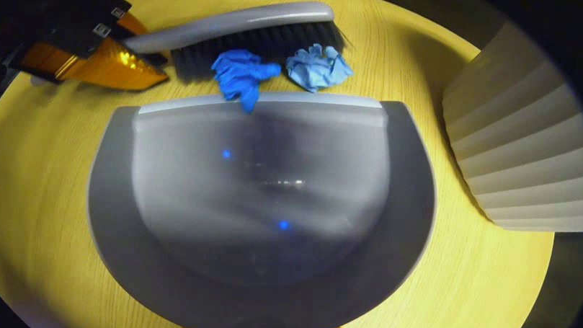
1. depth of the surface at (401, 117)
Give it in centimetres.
approximately 16 centimetres
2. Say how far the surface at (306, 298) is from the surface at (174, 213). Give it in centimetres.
approximately 10 centimetres
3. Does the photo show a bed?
no
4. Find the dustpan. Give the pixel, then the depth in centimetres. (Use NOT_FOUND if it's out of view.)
(261, 209), 14 centimetres
